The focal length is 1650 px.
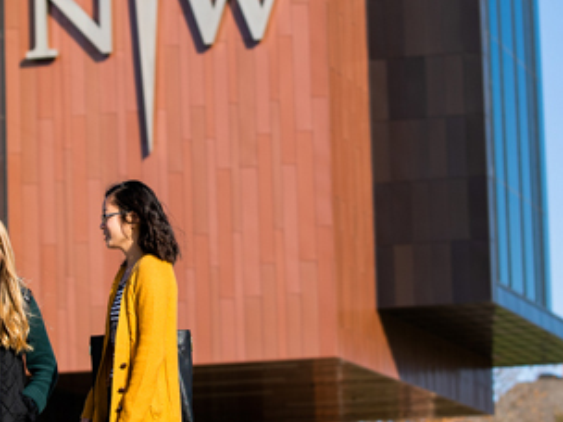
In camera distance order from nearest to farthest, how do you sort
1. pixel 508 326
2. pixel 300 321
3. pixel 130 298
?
1. pixel 130 298
2. pixel 300 321
3. pixel 508 326

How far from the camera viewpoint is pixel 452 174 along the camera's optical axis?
98.7 ft

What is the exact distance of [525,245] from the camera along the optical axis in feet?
110

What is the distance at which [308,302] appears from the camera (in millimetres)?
28089

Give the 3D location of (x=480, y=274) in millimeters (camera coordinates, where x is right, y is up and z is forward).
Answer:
(3537, -1145, 29867)

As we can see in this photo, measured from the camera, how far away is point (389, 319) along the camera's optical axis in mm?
31114

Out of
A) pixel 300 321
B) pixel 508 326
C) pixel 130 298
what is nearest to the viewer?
pixel 130 298

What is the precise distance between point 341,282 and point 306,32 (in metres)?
4.33

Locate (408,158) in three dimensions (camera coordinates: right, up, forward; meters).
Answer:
(2.30, 0.96, 30.42)

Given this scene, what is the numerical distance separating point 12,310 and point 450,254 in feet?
75.1

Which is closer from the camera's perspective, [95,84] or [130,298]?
[130,298]

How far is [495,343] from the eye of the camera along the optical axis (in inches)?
1410

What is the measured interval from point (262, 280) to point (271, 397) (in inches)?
233

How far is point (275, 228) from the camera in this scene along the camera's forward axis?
92.7 feet

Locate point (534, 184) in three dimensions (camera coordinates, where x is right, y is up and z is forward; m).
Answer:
(5.20, 0.55, 34.73)

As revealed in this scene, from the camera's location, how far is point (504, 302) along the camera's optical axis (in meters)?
30.8

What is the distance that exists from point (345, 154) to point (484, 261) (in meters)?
3.25

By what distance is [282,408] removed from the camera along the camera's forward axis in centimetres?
3597

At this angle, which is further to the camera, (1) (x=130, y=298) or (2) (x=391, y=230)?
(2) (x=391, y=230)

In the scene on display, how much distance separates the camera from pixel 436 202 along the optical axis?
30.2 meters

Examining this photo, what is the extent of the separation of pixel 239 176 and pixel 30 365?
68.2 ft

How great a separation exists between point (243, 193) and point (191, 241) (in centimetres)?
122
